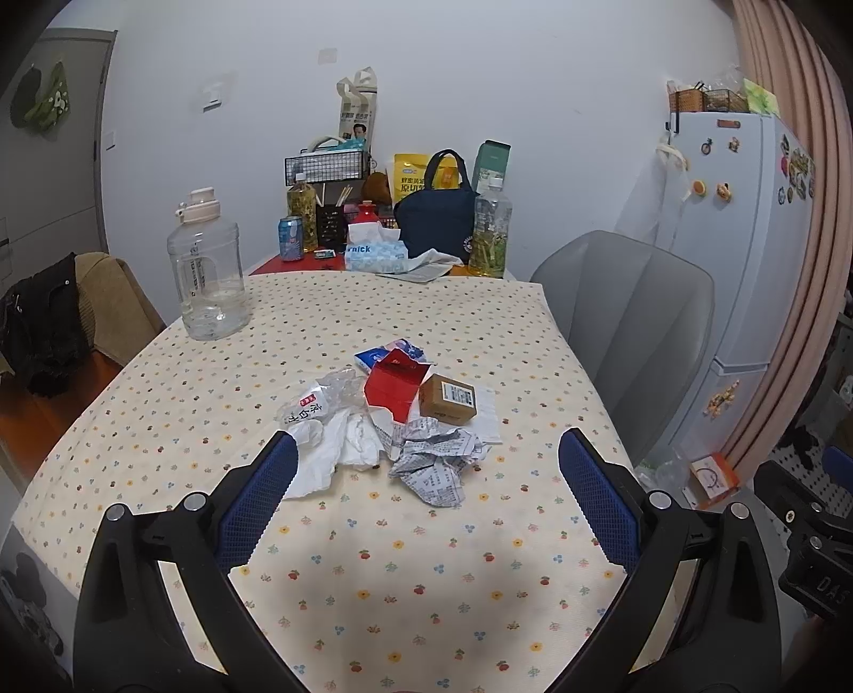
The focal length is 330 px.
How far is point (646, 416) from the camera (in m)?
0.527
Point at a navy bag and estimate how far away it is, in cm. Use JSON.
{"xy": [431, 217], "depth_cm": 76.1}
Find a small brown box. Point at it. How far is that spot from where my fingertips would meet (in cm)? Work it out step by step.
Where the fingertips would meet: at (425, 427), depth ≈ 13.1 cm
Small brown box: at (448, 400), depth ≈ 28.4 cm
Forward = object depth - fingertip depth = 28.4 - 13.1 = 15.3 cm
Right of the fingertips ≈ 2.0 cm
Down from the fingertips ≈ 1.7 cm
Straight-line distance = sqrt(forward^2 + right^2 + down^2) = sqrt(15.3^2 + 2.0^2 + 1.7^2) = 15.5 cm
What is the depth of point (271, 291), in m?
0.607
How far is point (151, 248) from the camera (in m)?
1.064
